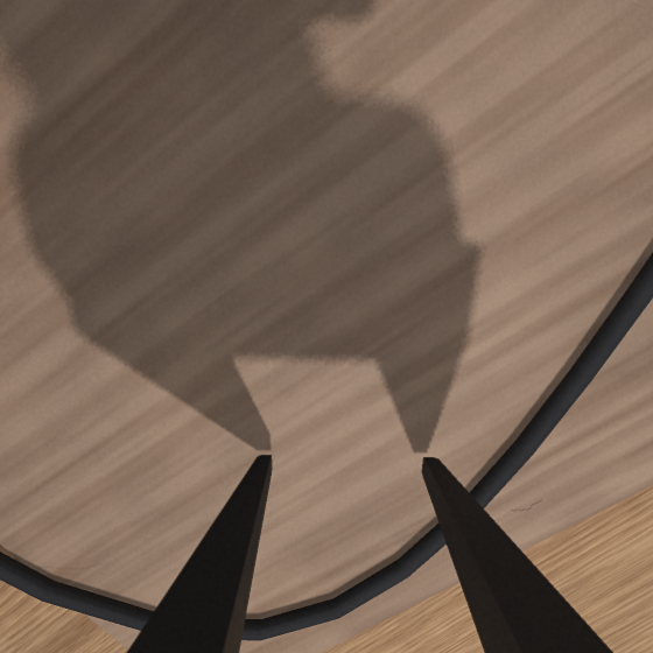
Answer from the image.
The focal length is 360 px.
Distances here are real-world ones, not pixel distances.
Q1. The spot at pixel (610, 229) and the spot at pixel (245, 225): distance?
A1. 108 millimetres

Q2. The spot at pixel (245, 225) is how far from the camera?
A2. 106 millimetres

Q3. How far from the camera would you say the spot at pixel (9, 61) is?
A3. 94 millimetres

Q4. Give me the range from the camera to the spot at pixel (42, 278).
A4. 110 millimetres

